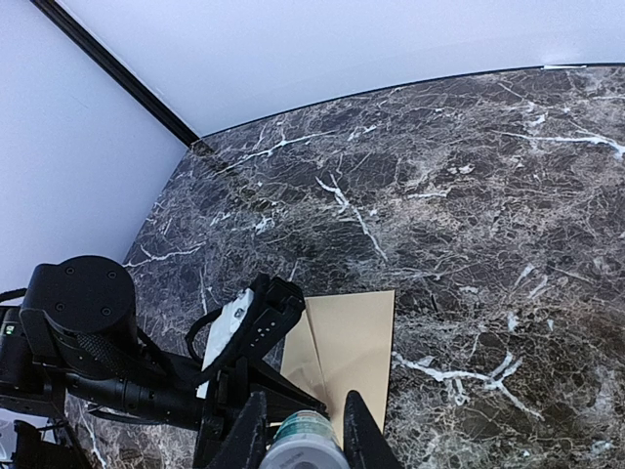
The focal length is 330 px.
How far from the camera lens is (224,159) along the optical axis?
62.0 centimetres

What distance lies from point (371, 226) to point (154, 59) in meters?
0.595

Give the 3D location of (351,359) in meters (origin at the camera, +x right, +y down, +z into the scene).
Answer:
(0.041, 0.107, 0.275)

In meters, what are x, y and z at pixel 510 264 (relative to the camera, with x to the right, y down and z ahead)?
(0.170, 0.024, 0.239)

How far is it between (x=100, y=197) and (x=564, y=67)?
2.869ft

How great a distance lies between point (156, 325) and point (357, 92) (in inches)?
19.48

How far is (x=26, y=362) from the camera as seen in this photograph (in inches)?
6.27

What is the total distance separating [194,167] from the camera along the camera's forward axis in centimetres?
68.7

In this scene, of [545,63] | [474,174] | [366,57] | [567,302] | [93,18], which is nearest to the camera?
[567,302]

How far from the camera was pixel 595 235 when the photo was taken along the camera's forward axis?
0.662 ft

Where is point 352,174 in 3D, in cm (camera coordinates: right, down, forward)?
(5.9, -7.4, 40.1)

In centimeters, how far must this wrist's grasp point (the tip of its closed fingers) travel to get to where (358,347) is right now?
19.5

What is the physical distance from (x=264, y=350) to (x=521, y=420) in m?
0.188

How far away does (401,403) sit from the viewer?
23.1 centimetres

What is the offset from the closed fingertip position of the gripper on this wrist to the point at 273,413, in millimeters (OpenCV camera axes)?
(-22, 77, 125)

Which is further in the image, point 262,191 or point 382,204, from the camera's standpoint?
point 262,191

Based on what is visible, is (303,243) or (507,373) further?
(303,243)

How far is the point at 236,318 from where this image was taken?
197mm

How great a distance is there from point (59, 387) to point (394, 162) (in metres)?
0.390

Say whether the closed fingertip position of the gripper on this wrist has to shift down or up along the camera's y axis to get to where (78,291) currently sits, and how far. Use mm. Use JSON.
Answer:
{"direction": "up", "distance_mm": 21}

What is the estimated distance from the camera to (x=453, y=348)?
9.16 inches

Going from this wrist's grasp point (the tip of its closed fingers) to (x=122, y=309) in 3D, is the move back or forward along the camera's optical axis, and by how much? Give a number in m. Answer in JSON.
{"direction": "forward", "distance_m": 0.066}

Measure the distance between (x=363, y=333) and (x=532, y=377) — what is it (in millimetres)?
148

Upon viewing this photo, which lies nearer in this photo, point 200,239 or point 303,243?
point 303,243

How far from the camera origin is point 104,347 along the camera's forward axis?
0.153 metres

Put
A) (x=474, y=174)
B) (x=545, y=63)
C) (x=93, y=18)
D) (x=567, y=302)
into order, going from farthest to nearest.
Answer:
(x=93, y=18), (x=545, y=63), (x=474, y=174), (x=567, y=302)

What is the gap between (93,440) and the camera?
0.407 metres
